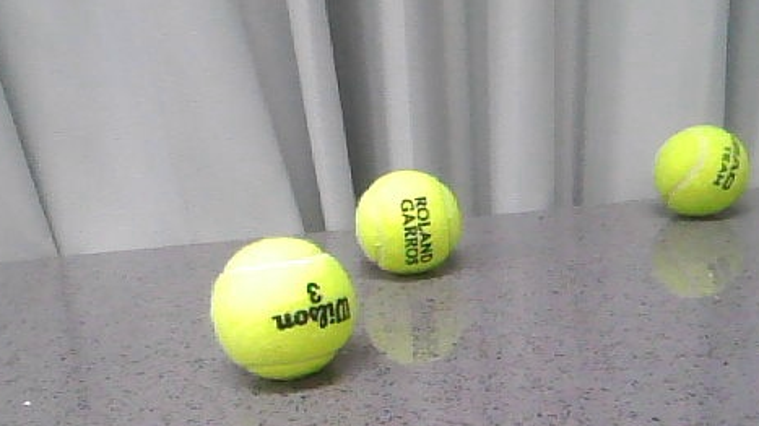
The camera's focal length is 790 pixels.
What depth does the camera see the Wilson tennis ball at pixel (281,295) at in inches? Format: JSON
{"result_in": 13.9}
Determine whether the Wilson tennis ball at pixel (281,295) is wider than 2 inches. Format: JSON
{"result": true}
